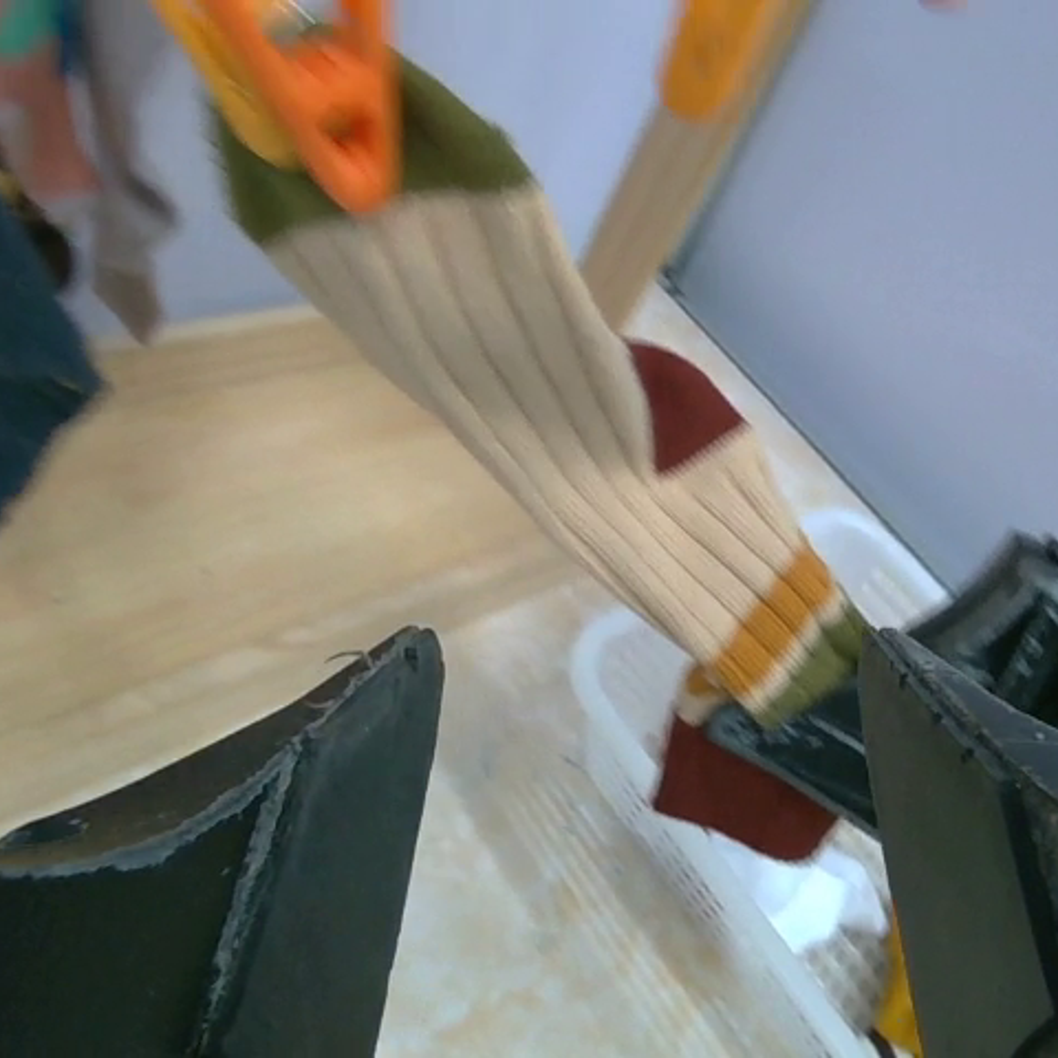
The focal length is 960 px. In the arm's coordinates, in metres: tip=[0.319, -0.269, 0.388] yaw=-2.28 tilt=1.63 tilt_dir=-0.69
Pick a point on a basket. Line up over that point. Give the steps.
Basket: pixel (810, 992)
Going straight down, the gripper lands: below the picture
Error right in the picture ≈ 0.173 m
Error up in the picture ≈ 0.048 m
Picture right, in the arm's axes = (cos(yaw), sin(yaw)) = (cos(-2.28), sin(-2.28)) = (-0.651, -0.759)
Picture up, in the arm's axes = (-sin(yaw), cos(yaw)) = (0.759, -0.651)
Move = error right * picture right + error up * picture up = 0.173 * (-0.651, -0.759) + 0.048 * (0.759, -0.651) = (-0.076, -0.163) m
Goal = tip + move = (0.319, -0.269) + (-0.076, -0.163) = (0.243, -0.432) m
Length of the move = sqrt((-0.076)^2 + (-0.163)^2) = 0.180 m
Already lined up (within 0.02 m)? 0.180 >= 0.02, so no
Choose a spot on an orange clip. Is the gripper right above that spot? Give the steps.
Orange clip: pixel (325, 78)
Going straight down, the gripper lands: below the picture
Error right in the picture ≈ -0.076 m
Error up in the picture ≈ 0.097 m
Picture right, in the arm's axes = (cos(yaw), sin(yaw)) = (cos(-2.28), sin(-2.28)) = (-0.651, -0.759)
Picture up, in the arm's axes = (-sin(yaw), cos(yaw)) = (0.759, -0.651)
Move = error right * picture right + error up * picture up = -0.076 * (-0.651, -0.759) + 0.097 * (0.759, -0.651) = (0.123, -0.005) m
Goal = tip + move = (0.319, -0.269) + (0.123, -0.005) = (0.442, -0.274) m
Length of the move = sqrt(0.123^2 + (-0.005)^2) = 0.123 m
Lined up (within 0.02 m)? 0.123 >= 0.02, so no
